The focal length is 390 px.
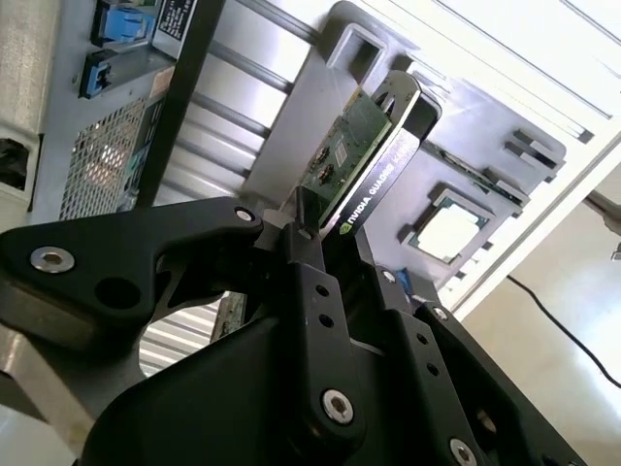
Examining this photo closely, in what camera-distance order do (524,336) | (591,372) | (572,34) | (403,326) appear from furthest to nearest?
(591,372)
(524,336)
(572,34)
(403,326)

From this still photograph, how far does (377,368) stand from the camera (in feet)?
0.278

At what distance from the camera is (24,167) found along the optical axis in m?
0.141

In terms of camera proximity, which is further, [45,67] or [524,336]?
[524,336]

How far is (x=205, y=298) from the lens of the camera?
0.340 ft

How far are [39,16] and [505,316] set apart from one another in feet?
5.620

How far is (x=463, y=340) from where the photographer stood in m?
0.104

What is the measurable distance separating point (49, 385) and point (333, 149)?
11.8 centimetres

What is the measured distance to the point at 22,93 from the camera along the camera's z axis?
0.413 ft

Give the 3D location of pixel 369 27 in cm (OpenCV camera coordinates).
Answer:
(4.1, -14.0, 26.1)

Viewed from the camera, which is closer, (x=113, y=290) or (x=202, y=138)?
(x=113, y=290)

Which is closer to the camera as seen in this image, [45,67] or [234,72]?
[45,67]

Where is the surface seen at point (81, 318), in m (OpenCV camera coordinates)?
(-0.036, 0.014, 0.060)

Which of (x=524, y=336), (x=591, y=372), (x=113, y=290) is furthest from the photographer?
(x=591, y=372)

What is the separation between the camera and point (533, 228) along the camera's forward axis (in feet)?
1.149

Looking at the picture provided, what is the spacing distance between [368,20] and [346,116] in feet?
0.475

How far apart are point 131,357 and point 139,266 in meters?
0.017

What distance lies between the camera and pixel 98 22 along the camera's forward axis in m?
0.134

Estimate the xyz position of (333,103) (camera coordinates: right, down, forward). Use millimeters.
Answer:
(18, -97, 290)

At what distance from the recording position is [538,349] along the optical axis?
1.637m

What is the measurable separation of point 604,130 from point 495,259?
0.452 feet

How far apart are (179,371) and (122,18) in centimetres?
13.8

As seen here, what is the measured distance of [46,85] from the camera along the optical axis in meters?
0.125
